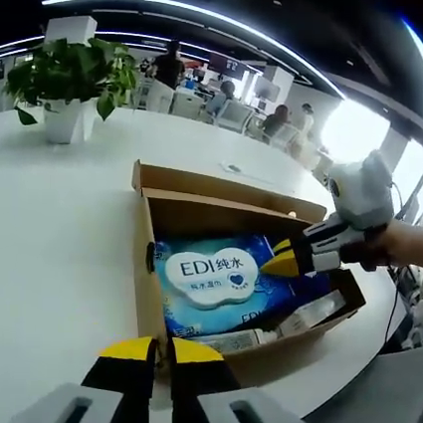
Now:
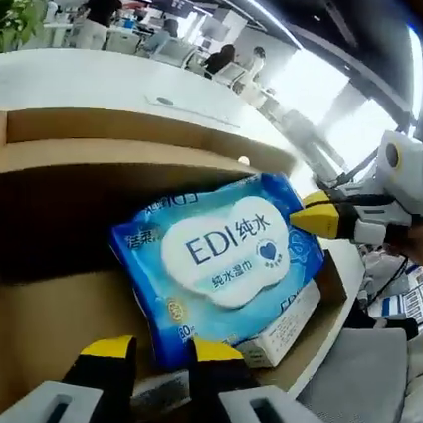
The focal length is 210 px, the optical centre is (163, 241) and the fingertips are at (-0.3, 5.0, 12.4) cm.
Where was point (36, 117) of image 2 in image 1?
[158, 173]
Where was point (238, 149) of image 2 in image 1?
[287, 206]
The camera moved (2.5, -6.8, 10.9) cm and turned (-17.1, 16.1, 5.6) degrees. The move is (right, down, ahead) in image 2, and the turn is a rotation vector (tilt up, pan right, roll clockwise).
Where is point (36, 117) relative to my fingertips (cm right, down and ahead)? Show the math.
Match in image 1: (158, 173)
Lens distortion: too large to triangulate
Depth ~ 17.1 cm
Right of the camera ~ -14.1 cm
Down from the camera ~ -13.8 cm
From the fingertips = (right, down, depth) - fingertips = (-14.1, -13.8, 17.1) - (-0.3, 5.0, 12.4) = (-13.8, -18.8, 4.7) cm
If I closed now, would that point be between the fingertips? no
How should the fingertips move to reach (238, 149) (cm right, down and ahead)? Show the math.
Match in image 1: (287, 206)
Lens distortion: too large to triangulate
Depth ~ 26.9 cm
Right of the camera ~ 10.8 cm
Down from the camera ~ -13.3 cm
From the fingertips = (right, down, depth) - fingertips = (10.8, -13.3, 26.9) - (-0.3, 5.0, 12.4) = (11.1, -18.3, 14.5) cm
If I closed now, would that point be between the fingertips? no
